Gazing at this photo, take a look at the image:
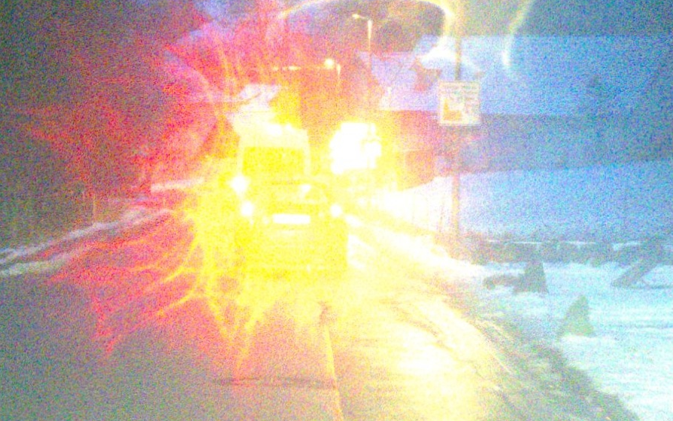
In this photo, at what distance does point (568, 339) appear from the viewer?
77.2ft

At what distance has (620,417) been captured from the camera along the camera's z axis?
16501 mm

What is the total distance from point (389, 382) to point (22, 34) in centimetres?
5080

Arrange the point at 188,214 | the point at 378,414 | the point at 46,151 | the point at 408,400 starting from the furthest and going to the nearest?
the point at 46,151 → the point at 188,214 → the point at 408,400 → the point at 378,414

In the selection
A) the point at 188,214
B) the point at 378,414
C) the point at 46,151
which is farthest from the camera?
the point at 46,151

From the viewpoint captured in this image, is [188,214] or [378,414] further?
[188,214]

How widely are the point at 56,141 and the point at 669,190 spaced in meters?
58.0

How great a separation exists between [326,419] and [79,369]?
4.78 m

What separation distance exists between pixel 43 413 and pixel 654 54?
6.65 m

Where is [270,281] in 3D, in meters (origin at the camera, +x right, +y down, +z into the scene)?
(-0.95, 1.00, 37.00)

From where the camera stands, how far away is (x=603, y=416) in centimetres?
1661

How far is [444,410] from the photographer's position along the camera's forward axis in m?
17.3

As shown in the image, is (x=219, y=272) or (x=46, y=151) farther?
(x=46, y=151)

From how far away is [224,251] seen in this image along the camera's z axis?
36.8 m

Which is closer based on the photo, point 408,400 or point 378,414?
point 378,414

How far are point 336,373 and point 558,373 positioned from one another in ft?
5.64

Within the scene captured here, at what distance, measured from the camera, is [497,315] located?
26.9 meters

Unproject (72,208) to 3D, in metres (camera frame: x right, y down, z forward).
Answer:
(-8.14, -0.08, 79.50)

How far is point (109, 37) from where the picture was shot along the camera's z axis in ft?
225

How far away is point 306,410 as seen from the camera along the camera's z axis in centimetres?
1696

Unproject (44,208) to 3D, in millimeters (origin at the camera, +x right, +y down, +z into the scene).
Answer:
(-7737, -53, 68359)

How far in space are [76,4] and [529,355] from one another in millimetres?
46603

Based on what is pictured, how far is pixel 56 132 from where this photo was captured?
6865 cm
